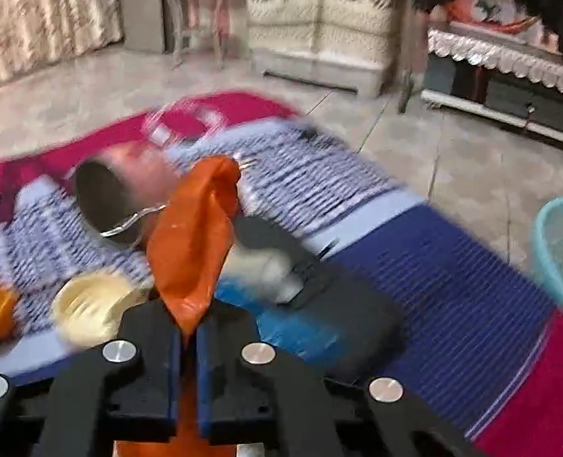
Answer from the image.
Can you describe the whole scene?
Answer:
A black gripper holds a bright orange item above a blue, white and dark pink patterned cloth. A metal cup-like container on its side, a cream round object and a dark item lie on the cloth. Behind them are a tiled floor, a pale sofa-like piece of furniture and a patterned curtain.
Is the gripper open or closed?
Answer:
The gripper looks closed, with its jaws together around something orange.
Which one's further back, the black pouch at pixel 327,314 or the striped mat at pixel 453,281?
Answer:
striped mat
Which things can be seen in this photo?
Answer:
Orange item, metal cup, cream round object, dark pouch-like item, patterned cloth, furniture
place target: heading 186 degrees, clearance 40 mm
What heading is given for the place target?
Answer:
The heading given for the place target is 186 degrees.
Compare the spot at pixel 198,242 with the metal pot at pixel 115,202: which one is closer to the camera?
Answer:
spot at pixel 198,242
